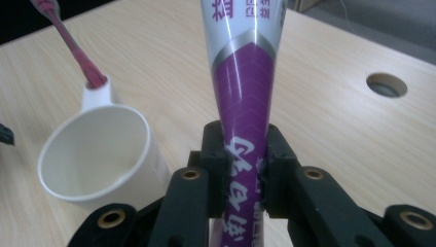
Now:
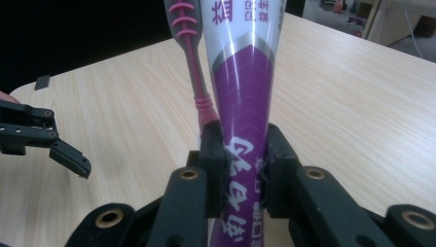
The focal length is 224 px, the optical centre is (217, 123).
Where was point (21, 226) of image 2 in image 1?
out of view
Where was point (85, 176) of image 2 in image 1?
[10, 144]
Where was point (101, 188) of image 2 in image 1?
[31, 155]
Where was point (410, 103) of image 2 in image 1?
[285, 54]
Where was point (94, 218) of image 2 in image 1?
on the gripper
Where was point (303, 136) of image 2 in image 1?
[200, 89]
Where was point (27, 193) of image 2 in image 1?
out of view
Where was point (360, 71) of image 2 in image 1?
hidden
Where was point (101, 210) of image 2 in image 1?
on the gripper
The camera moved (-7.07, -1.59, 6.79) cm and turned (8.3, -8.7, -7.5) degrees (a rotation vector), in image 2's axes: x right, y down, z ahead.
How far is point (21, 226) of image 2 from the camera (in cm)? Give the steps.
In image 1: out of view, so can't triangulate
Depth by eye ≈ 20.9 cm
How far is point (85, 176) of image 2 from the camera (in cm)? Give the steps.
In image 1: (10, 144)
Lens distortion: small
Corrected for the turn = (10, 144) rotated by (-8.3, 8.7, 7.5) degrees = (60, 150)
Disparity in y = 150 - 176 = -26 px
Pixels from centre = 150 - 123 = 27 px
Depth = (focal length × move down - pixels from centre × move ahead) / disparity = (224 × (-1.59) - 27 × 6.79) / (-26) = (-356.16 - 183.33) / (-26) = -539.49 / (-26) = 20.7 cm
